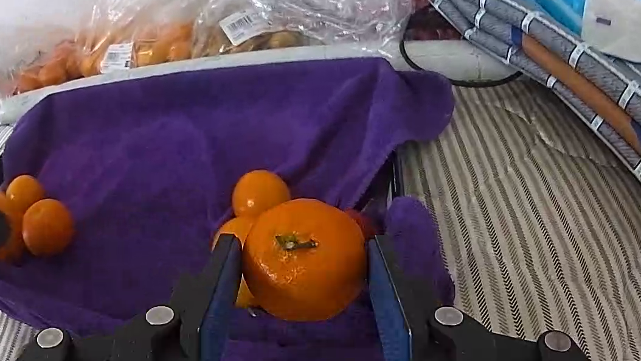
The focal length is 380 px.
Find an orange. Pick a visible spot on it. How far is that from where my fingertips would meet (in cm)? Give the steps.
Where the fingertips would meet: at (306, 252), depth ≈ 12.9 cm
Orange: at (261, 189), depth ≈ 18.9 cm
Ahead = object depth − fingertip depth = 18.9 − 12.9 = 6.0 cm
Right of the fingertips ≈ -2.3 cm
Down from the fingertips ≈ -1.6 cm
Total distance = √(ahead² + right² + down²) = √(6.0² + (-2.3)² + (-1.6)²) = 6.6 cm
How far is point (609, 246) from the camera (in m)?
0.15
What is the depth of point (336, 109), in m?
0.24
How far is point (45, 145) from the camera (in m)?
0.29
